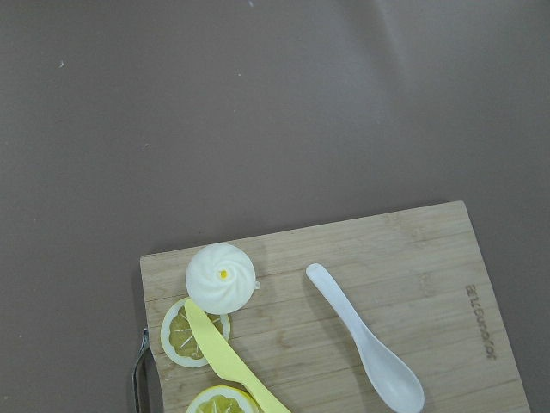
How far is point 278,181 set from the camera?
40.8 cm

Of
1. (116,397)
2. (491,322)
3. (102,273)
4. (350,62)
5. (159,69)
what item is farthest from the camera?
(350,62)

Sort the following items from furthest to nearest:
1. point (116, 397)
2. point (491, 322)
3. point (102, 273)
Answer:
point (491, 322) → point (102, 273) → point (116, 397)

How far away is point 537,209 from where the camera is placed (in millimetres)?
440

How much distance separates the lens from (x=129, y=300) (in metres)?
0.358

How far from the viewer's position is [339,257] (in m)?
0.382

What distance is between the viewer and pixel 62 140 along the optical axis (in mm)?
389

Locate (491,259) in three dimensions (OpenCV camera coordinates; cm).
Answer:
(22.6, 5.3, 41.7)

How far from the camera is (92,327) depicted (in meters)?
0.349

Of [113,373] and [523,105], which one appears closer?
[113,373]

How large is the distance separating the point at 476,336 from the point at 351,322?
129mm

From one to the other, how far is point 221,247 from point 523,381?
0.323 metres

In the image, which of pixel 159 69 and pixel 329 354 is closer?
pixel 329 354

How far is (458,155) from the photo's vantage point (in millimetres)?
445

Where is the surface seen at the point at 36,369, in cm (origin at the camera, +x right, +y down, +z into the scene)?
(-20.1, 13.5, 33.4)

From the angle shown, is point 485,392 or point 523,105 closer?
point 485,392

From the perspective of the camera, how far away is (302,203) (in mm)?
406

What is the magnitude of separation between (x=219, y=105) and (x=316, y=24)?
0.512 feet

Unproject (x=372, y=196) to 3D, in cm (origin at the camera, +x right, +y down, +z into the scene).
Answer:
(10.2, -1.3, 41.8)

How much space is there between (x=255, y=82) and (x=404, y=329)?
29.3 centimetres

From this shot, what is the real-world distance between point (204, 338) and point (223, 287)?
0.052 m

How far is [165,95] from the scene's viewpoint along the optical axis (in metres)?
0.416

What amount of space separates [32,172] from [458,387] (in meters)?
0.443
